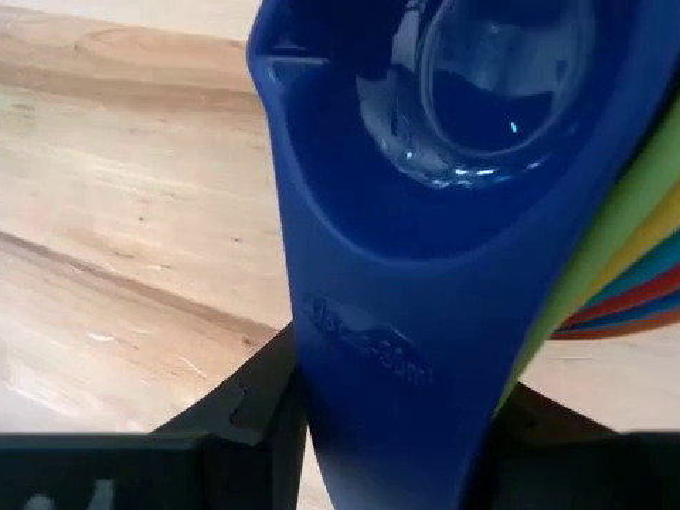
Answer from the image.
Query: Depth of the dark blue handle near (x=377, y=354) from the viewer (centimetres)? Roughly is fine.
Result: Looks like 7 centimetres.
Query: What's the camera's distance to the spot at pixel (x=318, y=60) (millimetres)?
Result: Roughly 67 millimetres from the viewpoint.
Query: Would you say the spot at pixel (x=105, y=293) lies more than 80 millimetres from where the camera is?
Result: Yes.
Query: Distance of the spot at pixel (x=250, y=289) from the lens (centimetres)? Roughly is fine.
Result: I'd say 16 centimetres.
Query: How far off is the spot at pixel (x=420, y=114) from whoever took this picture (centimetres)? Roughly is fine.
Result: The depth is 7 centimetres.
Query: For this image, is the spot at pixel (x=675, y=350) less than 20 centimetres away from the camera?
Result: Yes.
